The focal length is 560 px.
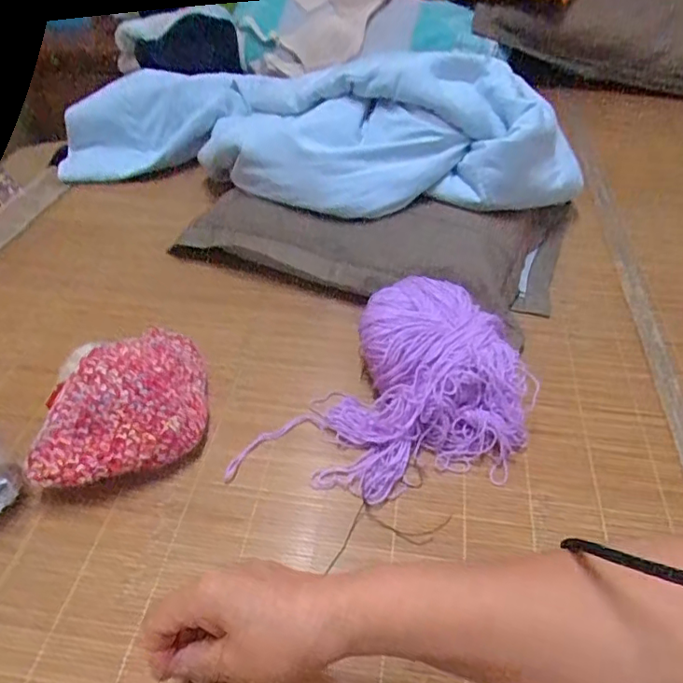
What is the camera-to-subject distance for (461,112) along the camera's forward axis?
2.234 ft

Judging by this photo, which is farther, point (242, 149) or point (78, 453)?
point (242, 149)

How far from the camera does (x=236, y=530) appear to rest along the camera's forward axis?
1.573 ft

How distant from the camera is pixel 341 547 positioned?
1.545 feet

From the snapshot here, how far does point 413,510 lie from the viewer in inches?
19.52

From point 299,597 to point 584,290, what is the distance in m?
0.577

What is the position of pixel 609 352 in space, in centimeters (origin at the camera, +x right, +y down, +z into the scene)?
(30.9, 1.2, 64.6)

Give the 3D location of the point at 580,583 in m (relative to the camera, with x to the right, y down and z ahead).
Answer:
(0.116, 0.117, 0.272)

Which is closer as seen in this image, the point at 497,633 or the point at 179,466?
the point at 497,633

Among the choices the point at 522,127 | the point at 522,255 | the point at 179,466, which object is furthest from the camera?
the point at 522,255

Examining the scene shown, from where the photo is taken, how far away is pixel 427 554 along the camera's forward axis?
0.470 metres

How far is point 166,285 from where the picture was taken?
2.310 ft

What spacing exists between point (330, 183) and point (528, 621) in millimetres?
521

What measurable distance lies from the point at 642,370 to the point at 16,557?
0.640m

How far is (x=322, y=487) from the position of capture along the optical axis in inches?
20.16

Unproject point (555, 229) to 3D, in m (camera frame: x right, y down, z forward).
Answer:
(0.298, -0.156, 0.781)

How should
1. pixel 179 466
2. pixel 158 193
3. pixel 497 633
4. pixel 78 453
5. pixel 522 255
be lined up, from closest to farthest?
pixel 497 633 → pixel 78 453 → pixel 179 466 → pixel 522 255 → pixel 158 193

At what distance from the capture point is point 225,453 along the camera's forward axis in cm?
53.1

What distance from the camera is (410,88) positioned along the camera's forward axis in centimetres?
66.6

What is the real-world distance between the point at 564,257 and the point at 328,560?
534 mm

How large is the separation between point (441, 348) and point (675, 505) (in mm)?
250

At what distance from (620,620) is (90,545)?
15.57 inches

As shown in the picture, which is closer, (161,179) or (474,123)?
(474,123)
